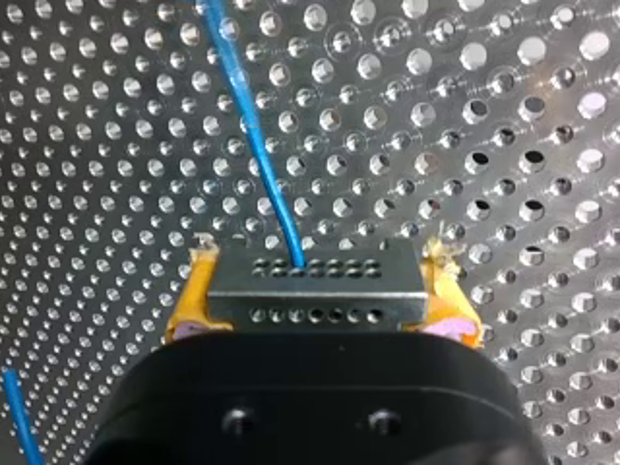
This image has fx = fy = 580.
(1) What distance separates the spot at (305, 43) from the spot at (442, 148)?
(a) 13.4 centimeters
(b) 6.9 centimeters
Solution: (b)
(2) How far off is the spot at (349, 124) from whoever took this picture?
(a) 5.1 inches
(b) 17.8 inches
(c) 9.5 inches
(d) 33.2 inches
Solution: (c)
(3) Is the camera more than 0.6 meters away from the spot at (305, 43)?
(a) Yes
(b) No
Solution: (b)
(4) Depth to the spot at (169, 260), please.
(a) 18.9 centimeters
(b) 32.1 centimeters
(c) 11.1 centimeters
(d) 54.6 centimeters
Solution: (b)
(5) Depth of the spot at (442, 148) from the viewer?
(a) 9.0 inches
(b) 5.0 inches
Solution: (a)
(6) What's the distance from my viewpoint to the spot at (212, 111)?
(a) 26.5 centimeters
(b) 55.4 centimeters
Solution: (a)
